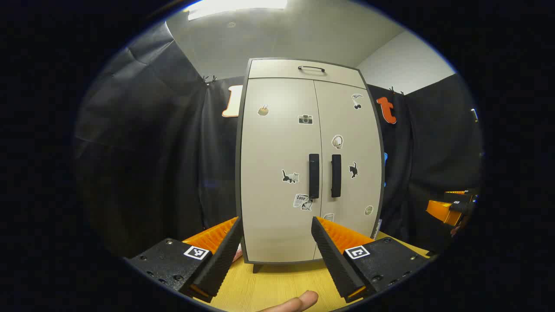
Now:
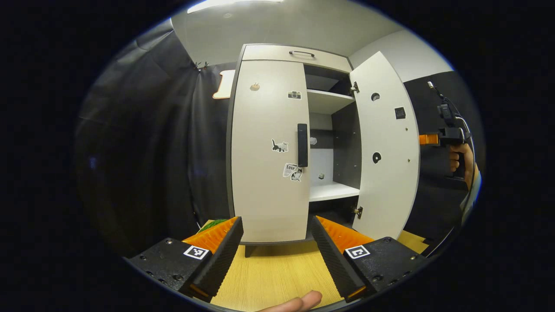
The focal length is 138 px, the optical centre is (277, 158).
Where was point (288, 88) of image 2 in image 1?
[298, 111]
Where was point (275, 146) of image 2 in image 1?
[285, 177]
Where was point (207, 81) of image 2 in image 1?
[215, 97]
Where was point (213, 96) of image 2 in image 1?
[222, 114]
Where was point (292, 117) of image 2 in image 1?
[303, 145]
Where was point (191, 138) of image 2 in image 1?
[201, 156]
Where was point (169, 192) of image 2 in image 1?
[179, 209]
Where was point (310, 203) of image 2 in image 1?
hidden
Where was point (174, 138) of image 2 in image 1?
[184, 157]
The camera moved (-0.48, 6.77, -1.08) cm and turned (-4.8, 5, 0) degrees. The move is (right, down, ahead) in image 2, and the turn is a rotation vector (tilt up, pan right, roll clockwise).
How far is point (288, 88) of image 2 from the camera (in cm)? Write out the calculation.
Same point in image 1: (298, 111)
Lens distortion: too large to triangulate
Depth ~ 42.4 cm
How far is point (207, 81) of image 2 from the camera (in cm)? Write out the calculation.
Same point in image 1: (215, 97)
Lens distortion: too large to triangulate
Depth ~ 77.8 cm
